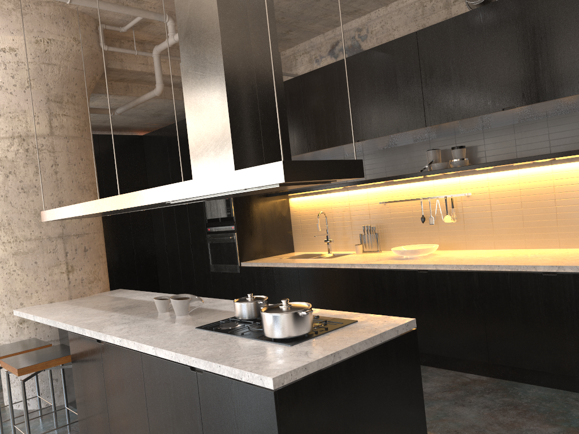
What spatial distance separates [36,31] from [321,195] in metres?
3.79

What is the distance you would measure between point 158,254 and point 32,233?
3.53 meters

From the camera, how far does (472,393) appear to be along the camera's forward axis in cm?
392

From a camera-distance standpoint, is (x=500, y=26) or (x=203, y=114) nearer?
(x=203, y=114)

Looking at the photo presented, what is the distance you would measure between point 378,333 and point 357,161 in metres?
0.83

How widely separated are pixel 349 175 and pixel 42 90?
3580mm

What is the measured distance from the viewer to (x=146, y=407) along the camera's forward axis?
107 inches

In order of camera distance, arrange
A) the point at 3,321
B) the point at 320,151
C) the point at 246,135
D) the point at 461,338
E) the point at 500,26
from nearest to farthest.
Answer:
the point at 246,135
the point at 500,26
the point at 461,338
the point at 3,321
the point at 320,151

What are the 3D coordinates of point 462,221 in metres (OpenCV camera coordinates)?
(1.84, 0.05, 5.33)

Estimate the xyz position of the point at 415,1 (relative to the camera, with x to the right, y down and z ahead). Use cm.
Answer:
(139, -236, 551)

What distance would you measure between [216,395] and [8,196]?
340 centimetres

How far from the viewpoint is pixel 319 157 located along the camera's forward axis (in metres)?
6.22

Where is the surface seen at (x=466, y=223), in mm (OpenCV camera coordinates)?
(1868, 69, 5301)

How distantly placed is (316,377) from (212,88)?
147cm

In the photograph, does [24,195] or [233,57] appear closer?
[233,57]

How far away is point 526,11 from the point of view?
373 centimetres

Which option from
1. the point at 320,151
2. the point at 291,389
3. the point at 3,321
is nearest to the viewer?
the point at 291,389

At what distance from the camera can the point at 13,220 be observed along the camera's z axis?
4.58 metres

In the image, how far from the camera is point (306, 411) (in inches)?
80.1

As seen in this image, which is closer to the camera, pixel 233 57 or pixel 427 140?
pixel 233 57

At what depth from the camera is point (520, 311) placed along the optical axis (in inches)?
156

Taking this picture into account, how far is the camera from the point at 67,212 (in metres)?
3.91

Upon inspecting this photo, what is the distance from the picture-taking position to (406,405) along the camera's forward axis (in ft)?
8.23
